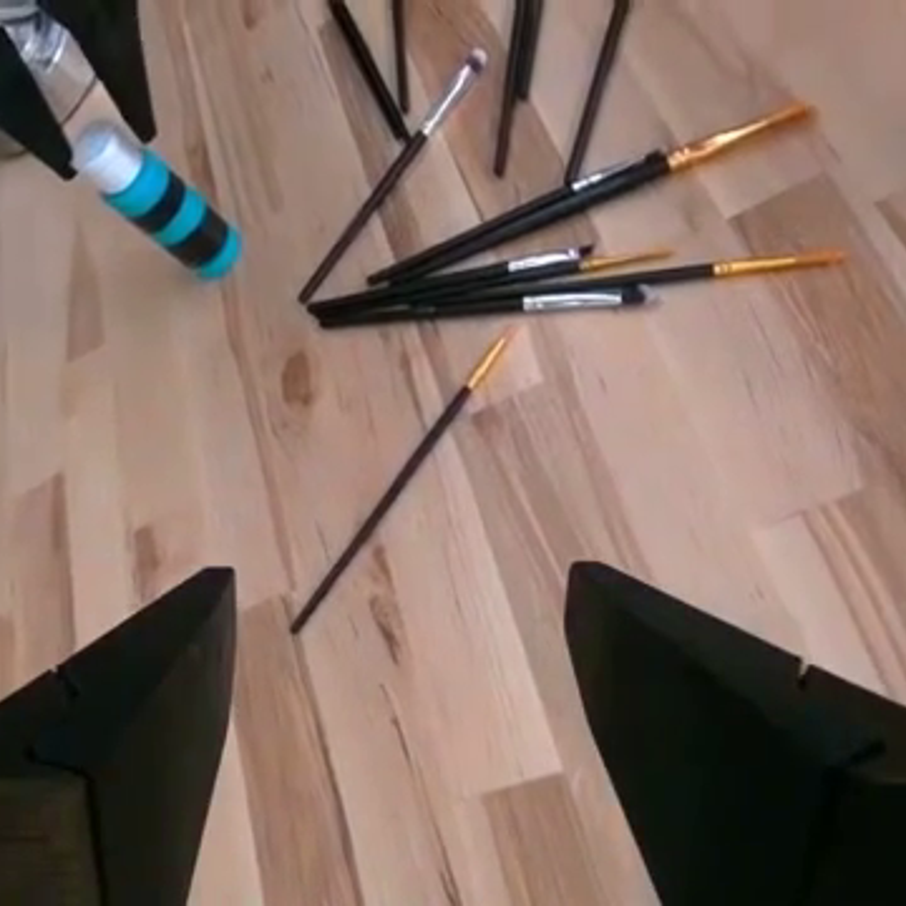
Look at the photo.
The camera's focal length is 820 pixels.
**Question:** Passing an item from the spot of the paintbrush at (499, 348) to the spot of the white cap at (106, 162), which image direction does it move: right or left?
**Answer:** Left.

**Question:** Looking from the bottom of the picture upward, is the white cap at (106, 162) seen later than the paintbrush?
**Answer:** Yes.

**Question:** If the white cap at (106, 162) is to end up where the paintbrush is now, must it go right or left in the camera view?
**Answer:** Right.

